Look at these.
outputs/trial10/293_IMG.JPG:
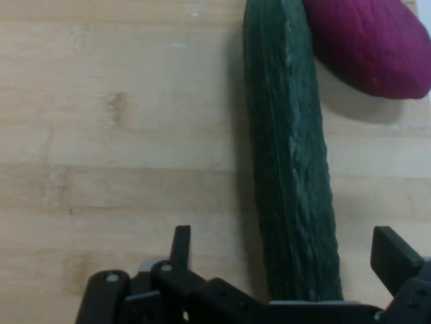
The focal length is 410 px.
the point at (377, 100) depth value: 245mm.
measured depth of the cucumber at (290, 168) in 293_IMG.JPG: 196mm.
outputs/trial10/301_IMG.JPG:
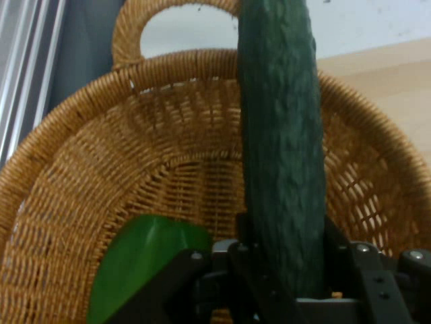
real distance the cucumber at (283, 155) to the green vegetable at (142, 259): 117mm.
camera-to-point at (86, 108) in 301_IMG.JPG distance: 252mm.
